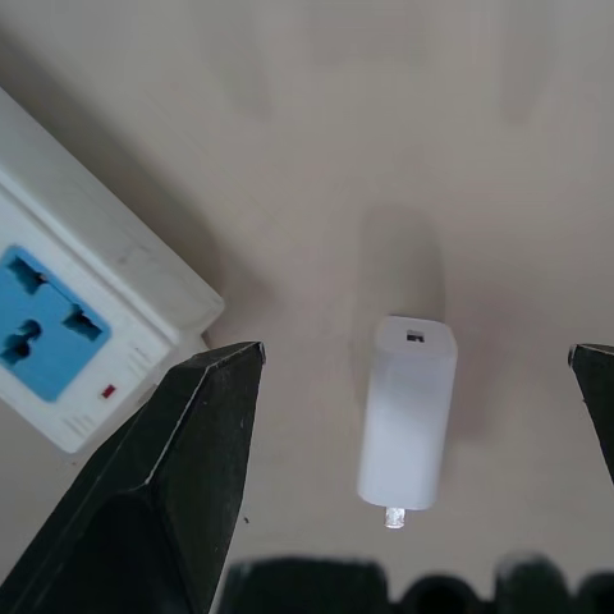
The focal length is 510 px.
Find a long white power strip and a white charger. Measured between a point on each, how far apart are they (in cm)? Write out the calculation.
Long white power strip: at (90, 306), depth ≈ 13.9 cm
White charger: at (416, 351), depth ≈ 14.0 cm
Offset across the image ≈ 9.1 cm
Depth offset = 14.0 - 13.9 = 0.1 cm
Total distance = √(offset across the image² + depth offset²) = √(9.1² + 0.1²) = 9.1 cm
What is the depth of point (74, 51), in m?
0.154
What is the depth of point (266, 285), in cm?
17.0
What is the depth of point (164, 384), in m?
0.074
